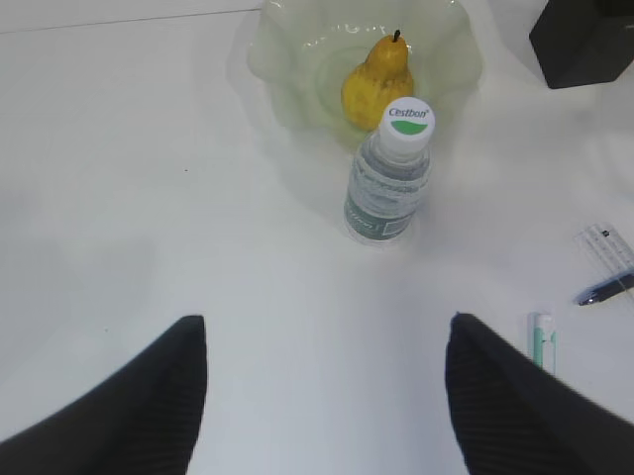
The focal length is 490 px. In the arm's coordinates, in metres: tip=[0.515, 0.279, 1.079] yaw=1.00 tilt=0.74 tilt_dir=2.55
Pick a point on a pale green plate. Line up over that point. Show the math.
Pale green plate: pixel (286, 59)
Where the gripper would land: (312, 391)
Gap right in the image ≈ -0.031 m
Gap up in the image ≈ 0.316 m
Image right, in the arm's axes = (cos(yaw), sin(yaw)) = (cos(1.00), sin(1.00)) = (0.540, 0.841)
Image up, in the arm's axes = (-sin(yaw), cos(yaw)) = (-0.841, 0.540)
Move = gap right × image right + gap up × image up = -0.031 × (0.540, 0.841) + 0.316 × (-0.841, 0.540) = (-0.282, 0.145) m
Target = tip + move = (0.515, 0.279) + (-0.282, 0.145) = (0.233, 0.424) m
Length of the move = √((-0.282)² + 0.145²) = 0.317 m
Lined up before the move (within 0.02 m)? 0.317 ≥ 0.02, so no
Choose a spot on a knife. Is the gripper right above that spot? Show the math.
Knife: pixel (540, 341)
Where the gripper would land: (312, 391)
Gap right in the image ≈ 0.189 m
Gap up in the image ≈ 0.042 m
Image right, in the arm's axes = (cos(yaw), sin(yaw)) = (cos(1.00), sin(1.00)) = (0.540, 0.841)
Image up, in the arm's axes = (-sin(yaw), cos(yaw)) = (-0.841, 0.540)
Move = gap right × image right + gap up × image up = 0.189 × (0.540, 0.841) + 0.042 × (-0.841, 0.540) = (0.067, 0.182) m
Target = tip + move = (0.515, 0.279) + (0.067, 0.182) = (0.582, 0.461) m
Length of the move = √(0.067² + 0.182²) = 0.194 m
Lined up (within 0.02 m)? 0.194 ≥ 0.02, so no
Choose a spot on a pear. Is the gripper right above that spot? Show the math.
Pear: pixel (377, 78)
Where the gripper would land: (312, 391)
Gap right in the image ≈ 0.053 m
Gap up in the image ≈ 0.260 m
Image right, in the arm's axes = (cos(yaw), sin(yaw)) = (cos(1.00), sin(1.00)) = (0.540, 0.841)
Image up, in the arm's axes = (-sin(yaw), cos(yaw)) = (-0.841, 0.540)
Move = gap right × image right + gap up × image up = 0.053 × (0.540, 0.841) + 0.260 × (-0.841, 0.540) = (-0.190, 0.185) m
Target = tip + move = (0.515, 0.279) + (-0.190, 0.185) = (0.325, 0.464) m
Length of the move = √((-0.190)² + 0.185²) = 0.265 m
Lined up (within 0.02 m)? 0.265 ≥ 0.02, so no
